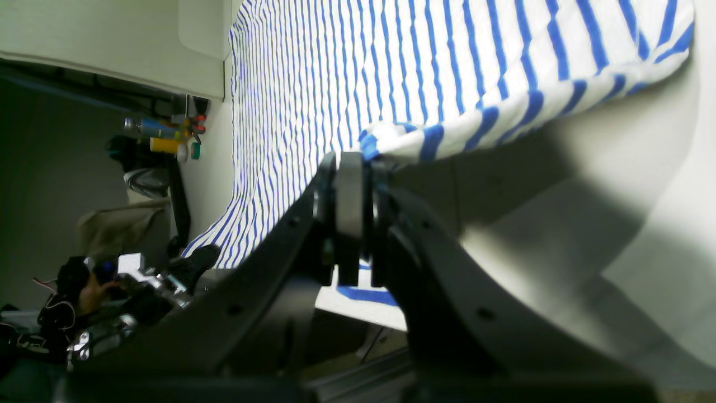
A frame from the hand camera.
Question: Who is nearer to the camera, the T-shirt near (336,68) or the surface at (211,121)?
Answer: The nearer one is the T-shirt near (336,68).

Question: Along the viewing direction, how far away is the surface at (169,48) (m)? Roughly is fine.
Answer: It's about 0.69m away.

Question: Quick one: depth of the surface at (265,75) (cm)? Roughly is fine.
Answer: The surface at (265,75) sits about 57cm away.

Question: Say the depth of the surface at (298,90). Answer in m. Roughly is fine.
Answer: It's 0.47m away.

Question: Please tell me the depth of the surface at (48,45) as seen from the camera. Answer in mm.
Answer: About 559mm from the camera.

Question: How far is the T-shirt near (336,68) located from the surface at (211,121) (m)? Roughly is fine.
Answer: Best guess: 0.61m.

